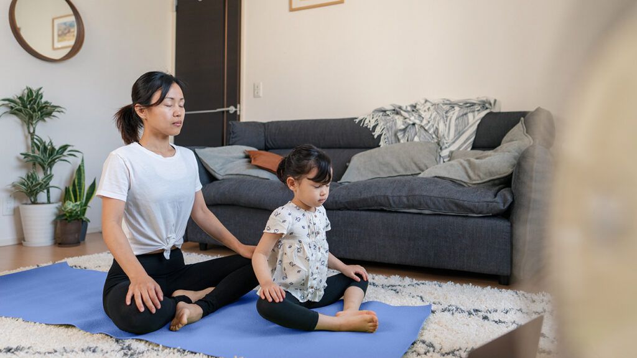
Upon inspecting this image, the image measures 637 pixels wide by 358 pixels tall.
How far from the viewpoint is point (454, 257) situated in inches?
81.8

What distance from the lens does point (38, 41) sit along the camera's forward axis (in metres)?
3.32

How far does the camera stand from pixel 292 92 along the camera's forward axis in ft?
12.7

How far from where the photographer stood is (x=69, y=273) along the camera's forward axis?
6.71 feet

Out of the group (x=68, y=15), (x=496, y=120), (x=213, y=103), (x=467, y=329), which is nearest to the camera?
(x=467, y=329)

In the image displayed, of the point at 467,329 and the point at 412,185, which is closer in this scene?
the point at 467,329

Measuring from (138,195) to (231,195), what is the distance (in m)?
1.23

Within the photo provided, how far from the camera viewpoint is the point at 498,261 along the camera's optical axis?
6.54ft

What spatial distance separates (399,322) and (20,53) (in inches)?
122

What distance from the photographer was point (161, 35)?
14.4 ft

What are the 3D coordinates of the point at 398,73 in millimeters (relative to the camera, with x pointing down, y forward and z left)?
(-734, 3391, -555)

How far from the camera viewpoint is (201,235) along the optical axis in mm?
2793

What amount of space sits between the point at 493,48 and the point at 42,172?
3092 millimetres

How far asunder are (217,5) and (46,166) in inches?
76.8

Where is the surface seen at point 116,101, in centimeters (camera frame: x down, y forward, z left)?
(-62, 391, 162)

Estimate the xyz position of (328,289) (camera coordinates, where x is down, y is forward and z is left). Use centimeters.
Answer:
(36, 157, -3)

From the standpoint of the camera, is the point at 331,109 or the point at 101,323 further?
the point at 331,109

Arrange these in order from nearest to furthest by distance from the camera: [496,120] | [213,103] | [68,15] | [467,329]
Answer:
[467,329] → [496,120] → [68,15] → [213,103]

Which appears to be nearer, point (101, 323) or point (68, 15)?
point (101, 323)

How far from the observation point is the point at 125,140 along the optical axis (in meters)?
1.62

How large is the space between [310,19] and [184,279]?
269 cm

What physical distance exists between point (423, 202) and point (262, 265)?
100cm

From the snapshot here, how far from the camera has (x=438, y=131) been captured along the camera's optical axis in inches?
113
